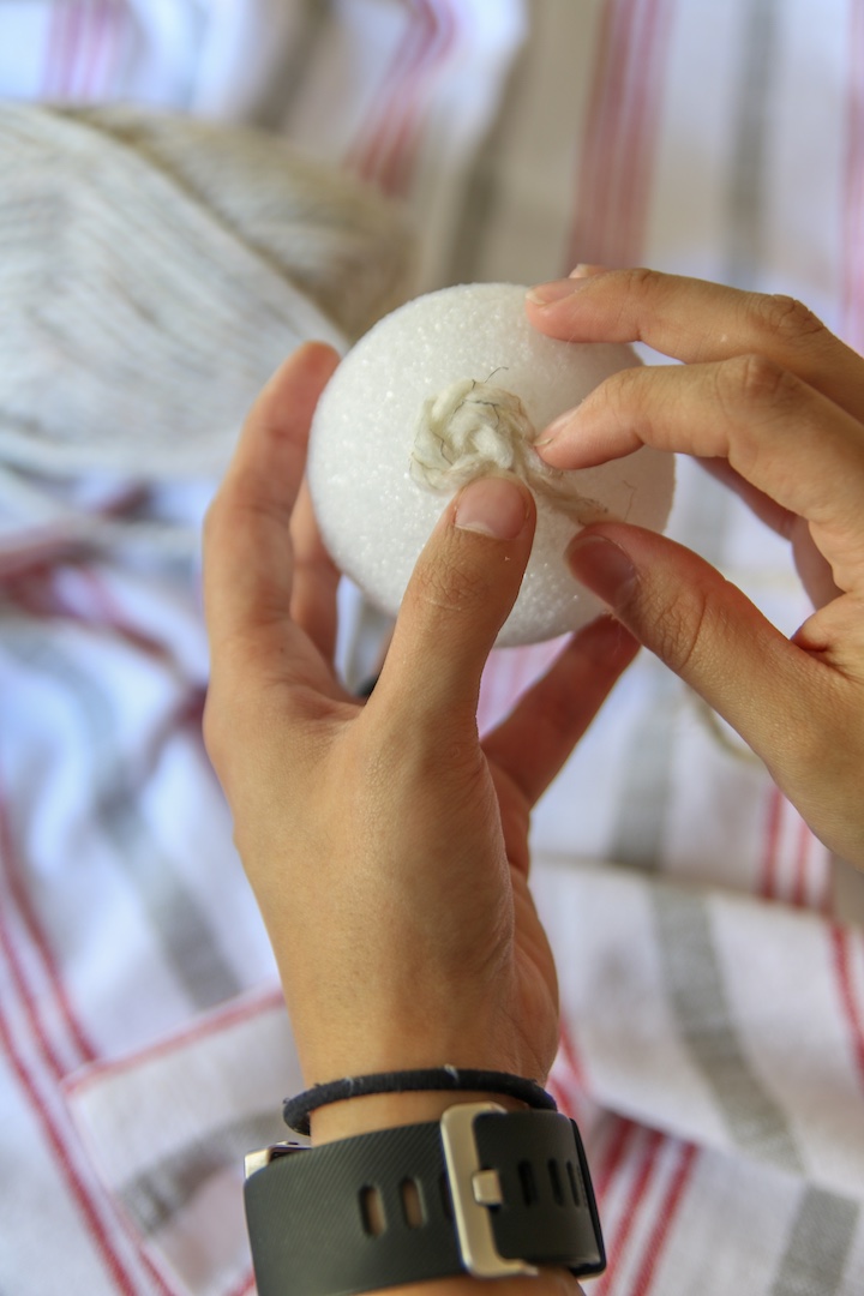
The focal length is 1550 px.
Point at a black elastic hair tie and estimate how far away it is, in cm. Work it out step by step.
Position in the image: (414, 1085)
Edge pixels: (282, 1103), (537, 1083)
Size in pixels = sqrt((537 - 282)**2 + (1103 - 1083)**2) = 256 px
Actual size ~ 5.1 cm
Distance = focal length * actual size / size in pixels = 1550 * 5.1 / 256 = 30.9 cm
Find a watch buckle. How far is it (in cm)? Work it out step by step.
Position in the image: (474, 1194)
Edge pixels: (456, 1105), (492, 1277)
Size in pixels = sqrt((492 - 456)**2 + (1277 - 1105)**2) = 176 px
Actual size ~ 3.4 cm
Distance = focal length * actual size / size in pixels = 1550 * 3.4 / 176 = 29.9 cm
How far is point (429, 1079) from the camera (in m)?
0.307
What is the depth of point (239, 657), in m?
0.372
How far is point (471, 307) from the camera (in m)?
0.356
